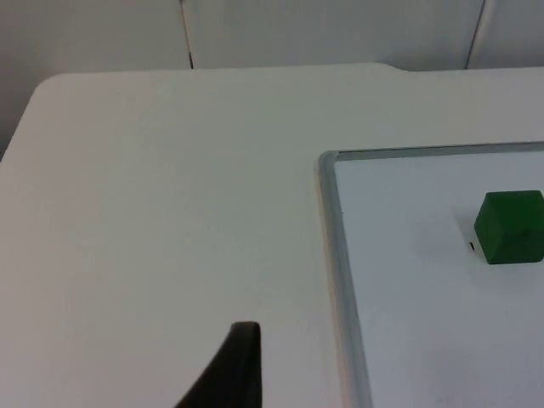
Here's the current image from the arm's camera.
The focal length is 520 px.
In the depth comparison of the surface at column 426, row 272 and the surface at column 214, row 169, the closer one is the surface at column 426, row 272.
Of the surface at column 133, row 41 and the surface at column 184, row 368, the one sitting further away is the surface at column 133, row 41.
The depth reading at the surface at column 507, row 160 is 0.597 meters.
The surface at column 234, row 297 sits 0.475 meters from the camera.
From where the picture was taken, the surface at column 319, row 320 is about 0.458 meters away.
